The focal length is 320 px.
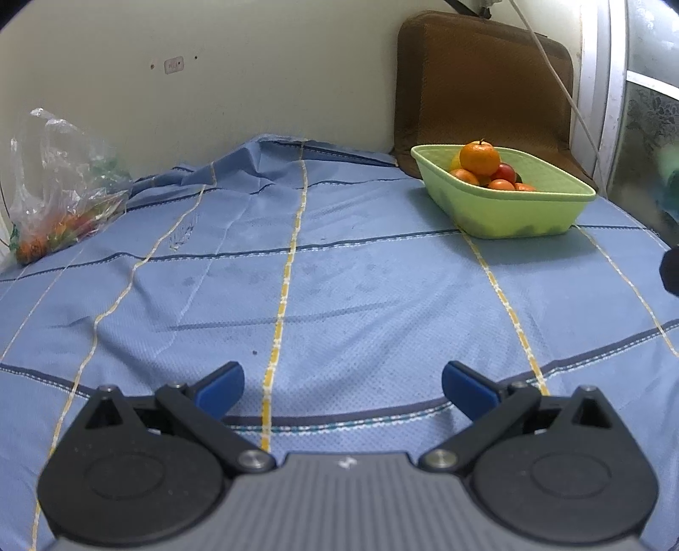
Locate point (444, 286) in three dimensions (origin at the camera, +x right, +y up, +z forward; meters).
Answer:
(0.070, 0.003, 0.224)

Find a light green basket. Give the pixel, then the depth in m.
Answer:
[509,212], 0.243 m

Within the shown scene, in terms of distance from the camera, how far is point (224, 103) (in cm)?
41.2

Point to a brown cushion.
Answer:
(484, 89)

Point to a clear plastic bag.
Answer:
[64, 187]

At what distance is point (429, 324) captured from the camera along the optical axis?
196mm

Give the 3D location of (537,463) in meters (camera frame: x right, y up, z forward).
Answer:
(0.040, -0.036, 0.050)

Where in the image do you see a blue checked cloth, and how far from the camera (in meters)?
(340, 271), 0.243 meters

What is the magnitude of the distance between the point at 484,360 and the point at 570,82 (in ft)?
2.081

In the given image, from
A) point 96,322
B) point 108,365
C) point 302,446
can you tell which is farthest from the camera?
point 96,322

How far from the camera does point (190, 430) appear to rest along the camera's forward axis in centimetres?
6.7

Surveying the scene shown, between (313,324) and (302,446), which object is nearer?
(302,446)

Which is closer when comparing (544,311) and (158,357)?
(158,357)

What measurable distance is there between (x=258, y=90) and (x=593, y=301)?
0.516m

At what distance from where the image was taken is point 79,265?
0.937 feet

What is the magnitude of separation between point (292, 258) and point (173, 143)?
0.378m

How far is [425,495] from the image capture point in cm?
4.8

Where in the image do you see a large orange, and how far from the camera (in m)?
[480,158], 0.276 m

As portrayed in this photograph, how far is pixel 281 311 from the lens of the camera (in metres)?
0.211

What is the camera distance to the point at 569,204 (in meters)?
0.242

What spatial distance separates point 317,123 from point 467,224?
1.061ft

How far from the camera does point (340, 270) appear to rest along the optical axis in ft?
0.802
